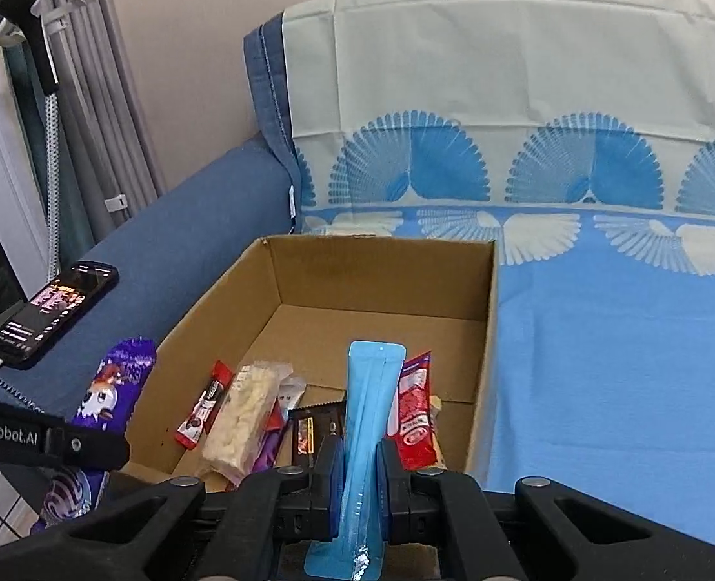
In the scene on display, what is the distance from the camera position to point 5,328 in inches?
15.57

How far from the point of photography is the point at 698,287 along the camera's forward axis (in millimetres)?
556

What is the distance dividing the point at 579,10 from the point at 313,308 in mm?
617

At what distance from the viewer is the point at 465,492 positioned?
86mm

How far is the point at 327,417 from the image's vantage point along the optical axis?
0.42m

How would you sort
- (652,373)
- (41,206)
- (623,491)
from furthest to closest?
(41,206) → (652,373) → (623,491)

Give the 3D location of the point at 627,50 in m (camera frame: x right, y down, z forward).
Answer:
(0.420, -0.389, 0.608)

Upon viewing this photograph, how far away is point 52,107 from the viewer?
2.351 feet

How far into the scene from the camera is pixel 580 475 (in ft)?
1.23

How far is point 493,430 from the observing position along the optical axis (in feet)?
1.40

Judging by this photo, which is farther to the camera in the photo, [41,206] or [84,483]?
[41,206]

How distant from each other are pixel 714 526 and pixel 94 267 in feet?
2.19

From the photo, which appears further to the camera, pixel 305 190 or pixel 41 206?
pixel 41 206

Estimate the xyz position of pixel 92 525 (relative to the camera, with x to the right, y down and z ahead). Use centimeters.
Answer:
(-4.7, 4.0, 6.8)

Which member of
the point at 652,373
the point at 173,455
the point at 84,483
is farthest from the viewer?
the point at 652,373

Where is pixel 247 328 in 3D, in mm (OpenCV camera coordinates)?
(-127, 43, 547)

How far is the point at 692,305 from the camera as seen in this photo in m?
0.53

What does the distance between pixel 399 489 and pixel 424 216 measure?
2.425ft

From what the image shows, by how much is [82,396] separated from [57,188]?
0.58m

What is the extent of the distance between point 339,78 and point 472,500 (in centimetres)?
78.5

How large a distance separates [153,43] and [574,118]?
0.94 m

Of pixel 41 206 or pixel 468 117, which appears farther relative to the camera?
pixel 41 206

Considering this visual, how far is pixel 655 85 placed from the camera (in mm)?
613
